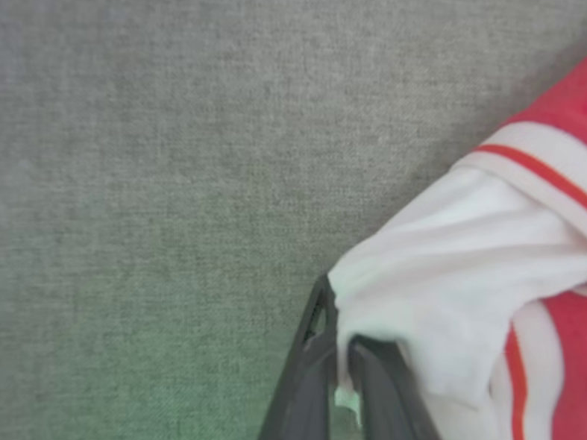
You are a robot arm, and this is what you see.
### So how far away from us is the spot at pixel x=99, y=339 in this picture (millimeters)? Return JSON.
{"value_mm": 103}

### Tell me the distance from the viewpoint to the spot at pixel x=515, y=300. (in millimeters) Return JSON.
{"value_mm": 71}

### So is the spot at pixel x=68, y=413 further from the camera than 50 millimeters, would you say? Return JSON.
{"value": true}

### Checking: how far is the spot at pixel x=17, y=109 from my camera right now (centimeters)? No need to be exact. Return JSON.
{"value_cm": 11}

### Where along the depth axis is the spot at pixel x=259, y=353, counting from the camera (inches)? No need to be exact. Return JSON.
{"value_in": 4}

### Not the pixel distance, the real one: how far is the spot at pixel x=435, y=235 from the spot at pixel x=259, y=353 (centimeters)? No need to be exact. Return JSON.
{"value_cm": 6}

